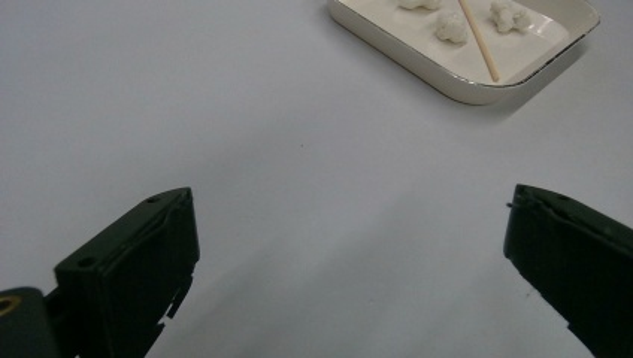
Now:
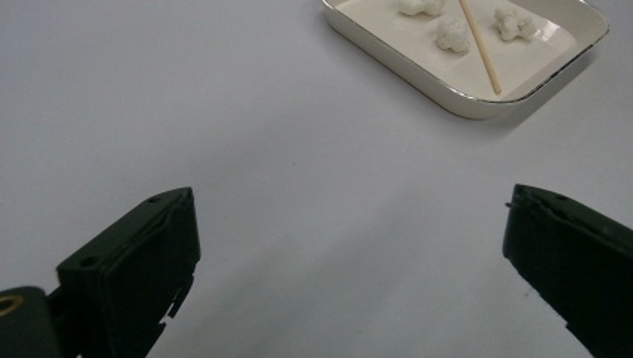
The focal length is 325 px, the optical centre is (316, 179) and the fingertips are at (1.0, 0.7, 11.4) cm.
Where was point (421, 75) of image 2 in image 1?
[422, 62]
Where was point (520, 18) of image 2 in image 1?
[515, 11]
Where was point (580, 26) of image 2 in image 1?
[571, 18]
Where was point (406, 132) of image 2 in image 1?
[409, 117]
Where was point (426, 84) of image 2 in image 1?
[427, 71]
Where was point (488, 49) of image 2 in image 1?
[485, 40]
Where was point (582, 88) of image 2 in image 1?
[576, 76]
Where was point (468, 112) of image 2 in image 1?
[468, 98]
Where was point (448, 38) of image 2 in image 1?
[447, 29]
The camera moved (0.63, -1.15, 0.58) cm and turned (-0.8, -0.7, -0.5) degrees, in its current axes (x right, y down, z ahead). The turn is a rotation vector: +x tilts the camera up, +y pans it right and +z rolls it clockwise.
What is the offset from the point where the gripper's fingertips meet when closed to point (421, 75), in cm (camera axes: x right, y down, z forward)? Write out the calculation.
Same point in image 1: (422, 62)
Lens distortion: small
Corrected for the turn = (422, 62) rotated by (0.8, 0.7, 0.5) degrees = (428, 57)
Shift in y = 57 - 75 = -18 px
Pixels from centre = 57 - 179 = -122 px
Depth = (focal length × move down - pixels from centre × move ahead) / shift = (325 × (-1.15) - (-122) × 0.58) / (-18) = (-373.75 - (-70.76)) / (-18) = -302.99 / (-18) = 16.8 cm
Right of the camera = (x - centre x) × depth / focal length = (421 - 316) × 16.8 / 325 = 5.4 cm
Down from the camera = (y - centre y) × depth / focal length = (75 - 179) × 16.8 / 325 = -5.4 cm
Offset = (right, down, depth) - fingertips = (5.4, -5.4, 16.8) - (1.0, 0.7, 11.4) = (4.4, -6.1, 5.4) cm
If I closed now, would that point be between the fingertips? no
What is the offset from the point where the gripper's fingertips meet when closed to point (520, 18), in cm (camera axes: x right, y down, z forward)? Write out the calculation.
Same point in image 1: (515, 11)
Lens distortion: small
Corrected for the turn = (515, 11) rotated by (0.8, 0.7, 0.5) degrees = (524, 6)
Shift in y = 6 - 18 = -12 px
Pixels from centre = 6 - 179 = -173 px
Depth = (focal length × move down - pixels from centre × move ahead) / shift = (325 × (-1.15) - (-173) × 0.58) / (-12) = (-373.75 - (-100.34)) / (-12) = -273.41 / (-12) = 22.8 cm
Right of the camera = (x - centre x) × depth / focal length = (520 - 316) × 22.8 / 325 = 14.3 cm
Down from the camera = (y - centre y) × depth / focal length = (18 - 179) × 22.8 / 325 = -11.3 cm
Offset = (right, down, depth) - fingertips = (14.3, -11.3, 22.8) - (1.0, 0.7, 11.4) = (13.3, -12.0, 11.4) cm
If I closed now, would that point be between the fingertips? no
